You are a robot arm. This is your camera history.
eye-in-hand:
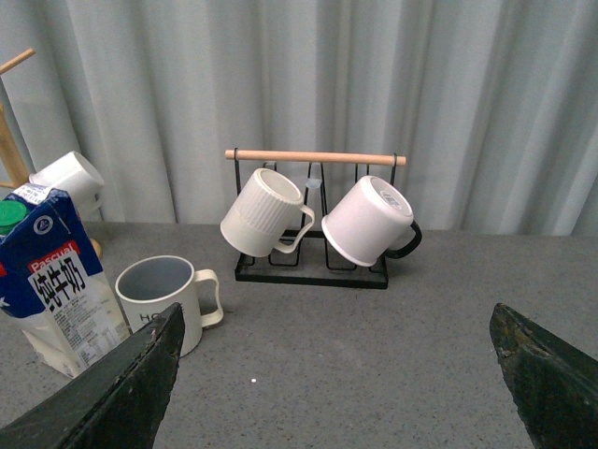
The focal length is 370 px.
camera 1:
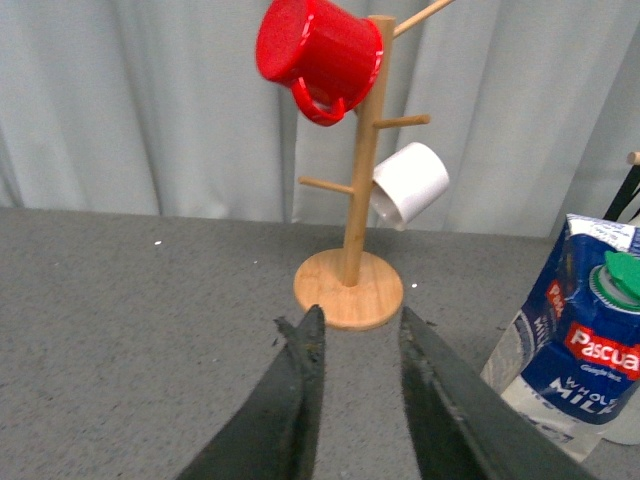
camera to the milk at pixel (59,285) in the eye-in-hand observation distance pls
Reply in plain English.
The depth of the milk at pixel (59,285) in the eye-in-hand observation is 322 millimeters.
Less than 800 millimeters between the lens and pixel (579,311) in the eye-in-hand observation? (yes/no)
yes
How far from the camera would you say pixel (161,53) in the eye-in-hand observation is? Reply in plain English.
From the lens, pixel (161,53) in the eye-in-hand observation is about 576 millimeters away.
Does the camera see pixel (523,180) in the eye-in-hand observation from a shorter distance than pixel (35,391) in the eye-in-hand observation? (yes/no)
no
